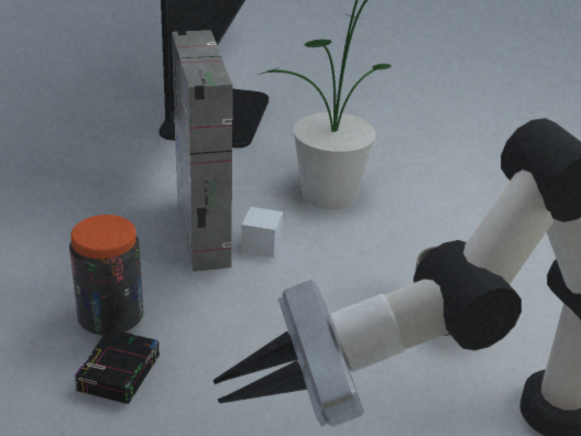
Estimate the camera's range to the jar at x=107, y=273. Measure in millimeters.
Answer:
1086 millimetres
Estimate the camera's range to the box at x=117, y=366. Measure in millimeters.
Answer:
1064 millimetres
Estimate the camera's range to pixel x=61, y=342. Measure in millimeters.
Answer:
1133 millimetres
